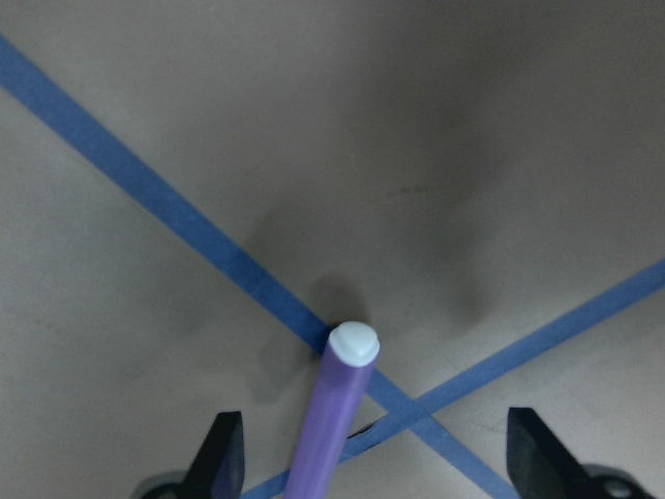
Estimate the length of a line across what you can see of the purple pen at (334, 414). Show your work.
True span ≈ 1.4 cm
Edges: (310, 406), (352, 420)
Apparent span = √((352 − 310)² + (420 − 406)²) = 44 px
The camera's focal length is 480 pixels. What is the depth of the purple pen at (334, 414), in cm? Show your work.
Depth = focal length × true span / apparent span = 480 × 1.4 / 44 = 15.3 cm
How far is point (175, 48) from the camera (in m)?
0.108
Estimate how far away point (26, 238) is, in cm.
13.4
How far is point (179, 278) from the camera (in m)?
0.141
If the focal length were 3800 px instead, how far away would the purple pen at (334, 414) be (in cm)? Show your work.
Depth = focal length × true span / apparent span = 3800 × 1.4 / 44 = 120.9 cm
